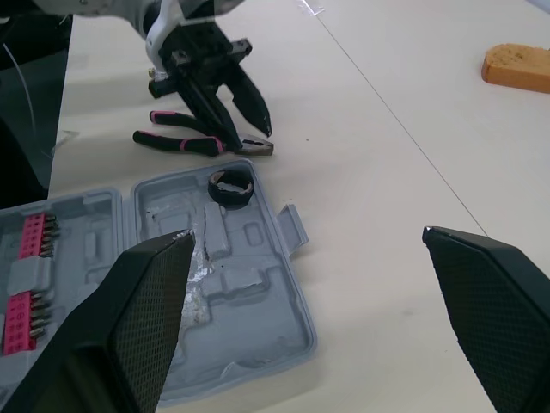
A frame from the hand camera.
(1) Ranking the spot at pixel (270, 335) and the spot at pixel (395, 136) by distance from the camera, which comes out farther?
Solution: The spot at pixel (395, 136).
(2) Depth reading at the spot at pixel (101, 219)?
Solution: Approx. 30.4 cm.
(3) From where this photo was taken, how far away is the spot at pixel (400, 311)?
Solution: Approx. 26.7 cm.
(4) So how far away from us is the spot at pixel (265, 198) in this picture?
Solution: Approx. 31.6 cm.
(5) From this vantage point, how far off is the spot at pixel (290, 225)?
Solution: Approx. 29.1 cm.
(6) Looking at this photo, what's the depth of the spot at pixel (326, 321)?
Solution: Approx. 26.0 cm.
